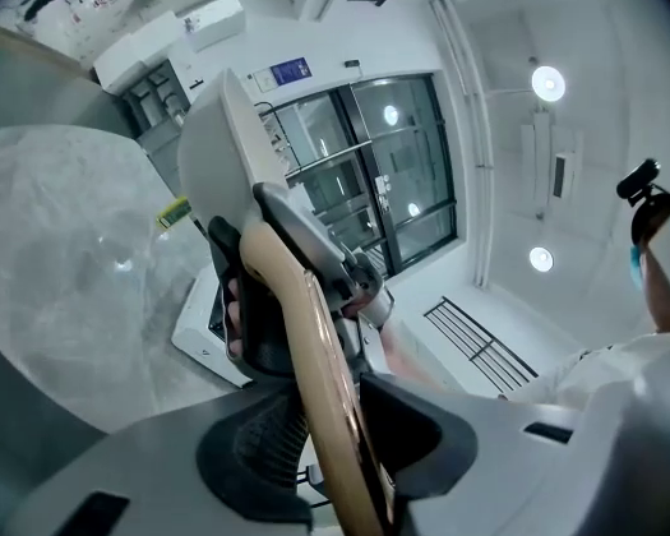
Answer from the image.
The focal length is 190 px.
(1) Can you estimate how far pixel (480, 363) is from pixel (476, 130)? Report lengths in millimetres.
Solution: approx. 4363 mm
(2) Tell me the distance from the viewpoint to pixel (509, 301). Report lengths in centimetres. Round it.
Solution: approx. 361 cm
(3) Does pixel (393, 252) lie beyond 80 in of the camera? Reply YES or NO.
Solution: YES
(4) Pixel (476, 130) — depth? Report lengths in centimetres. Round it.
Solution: approx. 270 cm
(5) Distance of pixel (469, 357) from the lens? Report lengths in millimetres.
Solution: approx. 3079 mm
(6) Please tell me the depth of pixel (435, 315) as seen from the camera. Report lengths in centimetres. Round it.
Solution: approx. 419 cm
